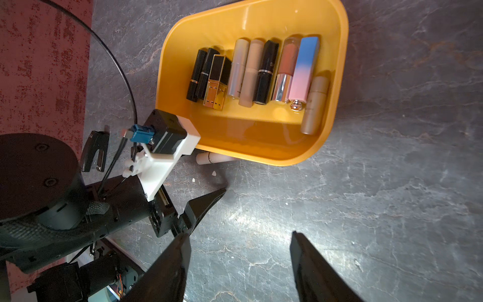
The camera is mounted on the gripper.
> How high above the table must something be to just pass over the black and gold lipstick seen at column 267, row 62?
It reaches 2.1 cm.
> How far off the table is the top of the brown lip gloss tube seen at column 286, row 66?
Its top is 2.2 cm up.
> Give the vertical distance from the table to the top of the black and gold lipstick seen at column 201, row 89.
It reaches 2.4 cm.
